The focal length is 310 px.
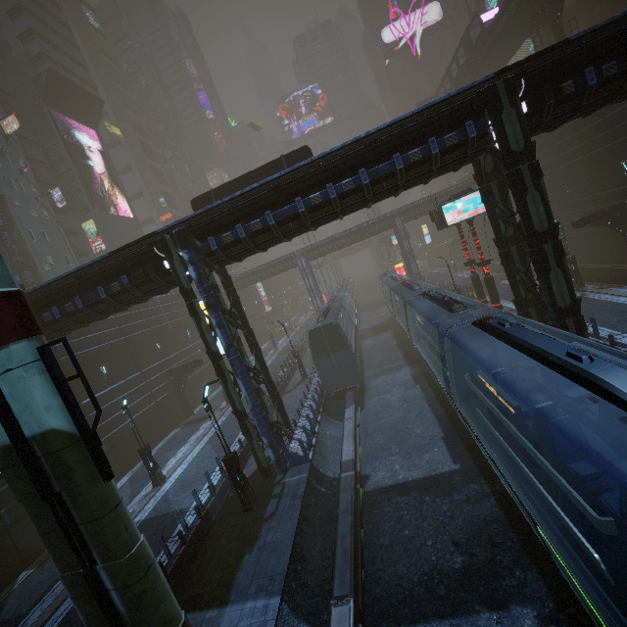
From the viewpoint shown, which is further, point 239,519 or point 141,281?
point 141,281

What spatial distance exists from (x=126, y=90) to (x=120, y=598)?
99.2 m

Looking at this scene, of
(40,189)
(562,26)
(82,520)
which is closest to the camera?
(82,520)

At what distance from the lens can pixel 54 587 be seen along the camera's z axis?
13117 mm

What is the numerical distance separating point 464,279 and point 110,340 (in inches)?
1647

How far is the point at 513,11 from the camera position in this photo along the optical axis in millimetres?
27719

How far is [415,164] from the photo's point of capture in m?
11.9

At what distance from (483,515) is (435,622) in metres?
3.55

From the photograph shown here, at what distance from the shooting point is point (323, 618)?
886 cm

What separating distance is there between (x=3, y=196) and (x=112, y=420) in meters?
30.2

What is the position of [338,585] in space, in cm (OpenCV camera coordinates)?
(72, 780, 900)

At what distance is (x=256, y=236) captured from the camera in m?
13.5

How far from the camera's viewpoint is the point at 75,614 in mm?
11203

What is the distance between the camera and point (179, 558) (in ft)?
36.1

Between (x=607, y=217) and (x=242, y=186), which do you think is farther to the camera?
(x=607, y=217)

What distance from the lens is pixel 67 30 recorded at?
154 ft

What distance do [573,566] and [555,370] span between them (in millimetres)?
3204

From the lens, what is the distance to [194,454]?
20891mm

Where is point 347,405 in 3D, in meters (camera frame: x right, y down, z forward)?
(2.17, 5.88, 20.14)

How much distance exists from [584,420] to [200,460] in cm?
1941

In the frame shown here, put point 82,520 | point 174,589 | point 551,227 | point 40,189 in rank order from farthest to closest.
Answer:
point 40,189 → point 551,227 → point 174,589 → point 82,520

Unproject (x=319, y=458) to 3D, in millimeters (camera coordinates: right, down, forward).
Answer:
(316, 7229, 15578)

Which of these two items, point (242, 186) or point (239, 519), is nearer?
point (239, 519)
